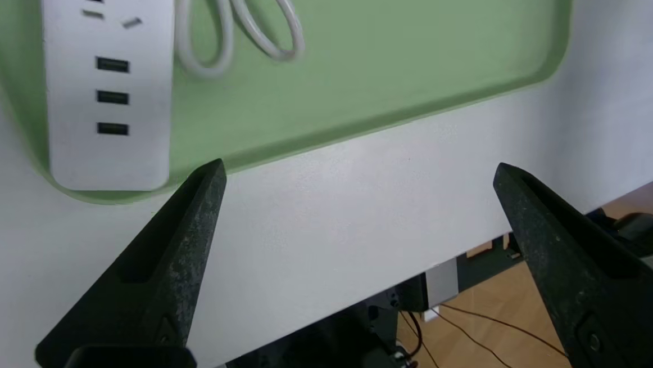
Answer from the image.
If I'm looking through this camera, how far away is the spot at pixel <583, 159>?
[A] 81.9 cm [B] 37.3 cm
B
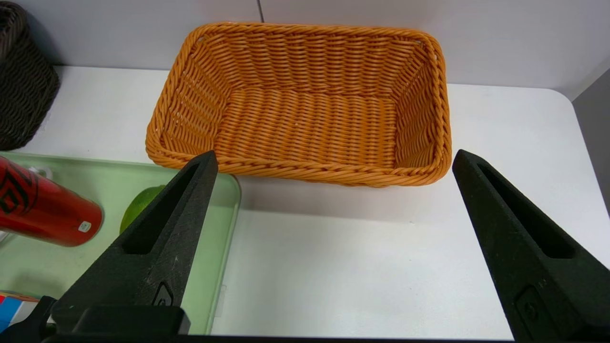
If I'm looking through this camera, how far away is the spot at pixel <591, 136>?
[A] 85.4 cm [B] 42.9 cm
B
